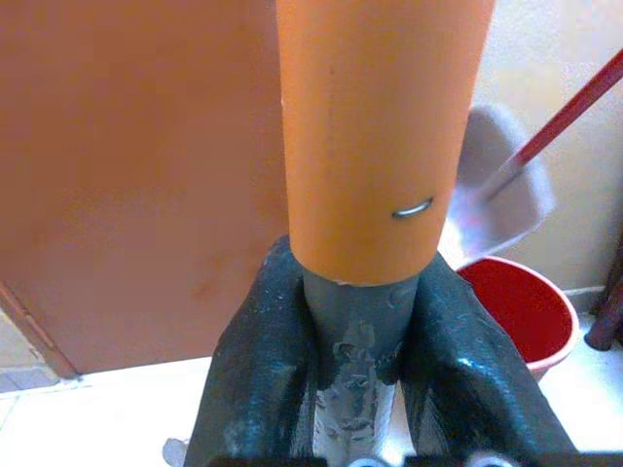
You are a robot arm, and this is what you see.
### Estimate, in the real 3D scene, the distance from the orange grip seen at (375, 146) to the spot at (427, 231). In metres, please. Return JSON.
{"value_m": 0.015}

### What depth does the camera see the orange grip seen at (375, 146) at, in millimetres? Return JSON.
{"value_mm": 57}

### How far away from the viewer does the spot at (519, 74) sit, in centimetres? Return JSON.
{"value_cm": 61.8}

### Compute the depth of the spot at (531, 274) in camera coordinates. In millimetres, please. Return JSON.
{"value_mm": 740}

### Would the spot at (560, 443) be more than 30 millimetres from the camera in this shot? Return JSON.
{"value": true}

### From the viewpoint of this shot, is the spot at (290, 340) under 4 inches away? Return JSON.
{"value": true}

